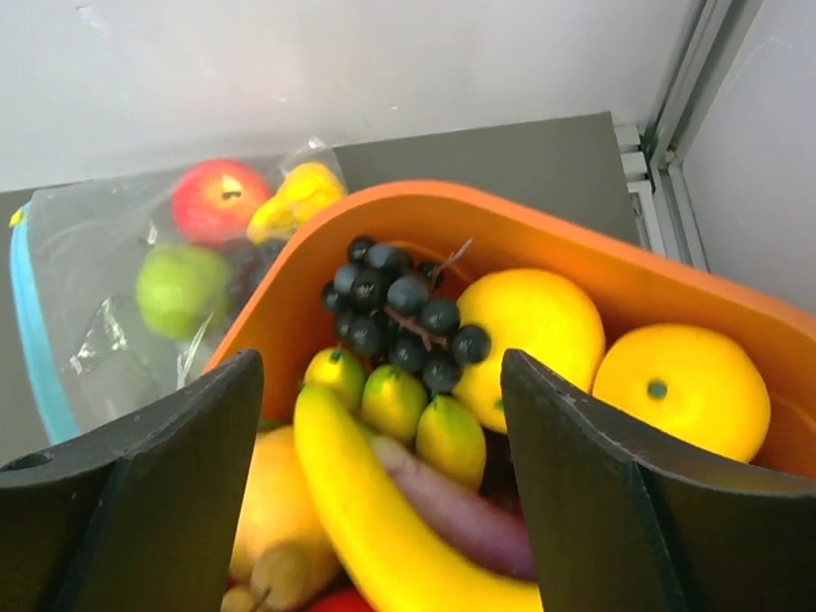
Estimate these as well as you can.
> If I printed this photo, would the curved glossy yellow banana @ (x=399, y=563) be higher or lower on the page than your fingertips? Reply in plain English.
The curved glossy yellow banana @ (x=399, y=563) is lower in the photo.
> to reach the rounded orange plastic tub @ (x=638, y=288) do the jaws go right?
yes
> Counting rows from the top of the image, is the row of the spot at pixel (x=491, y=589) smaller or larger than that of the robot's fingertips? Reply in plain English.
The row number is larger for the spot at pixel (x=491, y=589).
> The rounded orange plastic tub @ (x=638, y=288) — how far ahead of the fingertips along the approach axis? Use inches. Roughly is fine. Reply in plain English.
The rounded orange plastic tub @ (x=638, y=288) lies ahead of the gripper tips, along the gripper axis, by 3 in.
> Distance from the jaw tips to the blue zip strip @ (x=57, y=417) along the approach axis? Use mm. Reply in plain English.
To be level with the blue zip strip @ (x=57, y=417), the gripper must still advance 52 mm.
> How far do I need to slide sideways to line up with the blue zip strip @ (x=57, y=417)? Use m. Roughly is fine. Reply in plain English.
With respect to the gripper tips, the lateral displacement of the blue zip strip @ (x=57, y=417) is 0.18 m left.
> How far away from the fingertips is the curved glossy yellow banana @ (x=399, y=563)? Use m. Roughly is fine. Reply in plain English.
The curved glossy yellow banana @ (x=399, y=563) sits 0.10 m from the gripper's fingertips.
